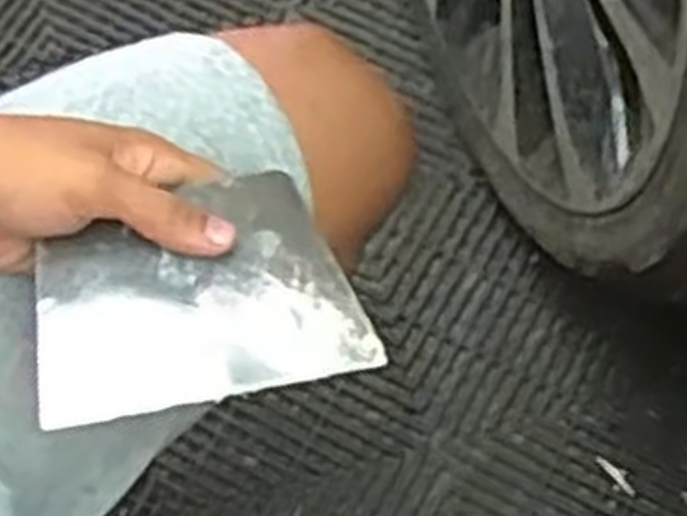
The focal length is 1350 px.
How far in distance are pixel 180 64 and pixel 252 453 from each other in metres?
0.40

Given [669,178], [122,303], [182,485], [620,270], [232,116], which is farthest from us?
[182,485]

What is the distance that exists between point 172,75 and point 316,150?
0.263 ft

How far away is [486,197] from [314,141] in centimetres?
43.1

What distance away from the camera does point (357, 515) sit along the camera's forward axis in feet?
3.21

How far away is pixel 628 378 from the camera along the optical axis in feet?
3.39

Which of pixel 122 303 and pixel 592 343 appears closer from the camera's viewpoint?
pixel 122 303

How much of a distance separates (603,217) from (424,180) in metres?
0.28

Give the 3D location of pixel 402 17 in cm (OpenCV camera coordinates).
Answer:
(5.0, -20.4, 117.5)

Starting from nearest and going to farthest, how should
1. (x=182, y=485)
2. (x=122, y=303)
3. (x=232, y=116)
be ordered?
(x=122, y=303) → (x=232, y=116) → (x=182, y=485)

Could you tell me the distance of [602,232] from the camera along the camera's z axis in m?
0.87

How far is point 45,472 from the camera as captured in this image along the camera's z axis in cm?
65.2

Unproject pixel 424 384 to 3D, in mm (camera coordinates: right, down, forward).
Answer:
(62, 96, 1030)

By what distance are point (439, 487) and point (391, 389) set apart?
83 millimetres

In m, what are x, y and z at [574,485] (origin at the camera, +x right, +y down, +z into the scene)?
(0.170, 0.167, 0.996)

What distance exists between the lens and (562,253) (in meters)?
0.93

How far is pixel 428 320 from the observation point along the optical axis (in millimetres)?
1053

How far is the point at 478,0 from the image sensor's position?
1.03 meters

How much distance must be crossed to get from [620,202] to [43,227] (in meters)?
0.40

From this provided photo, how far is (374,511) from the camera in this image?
98.1 cm

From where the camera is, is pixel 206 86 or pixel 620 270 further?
pixel 620 270

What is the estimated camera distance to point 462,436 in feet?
3.32

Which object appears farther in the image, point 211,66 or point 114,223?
point 211,66
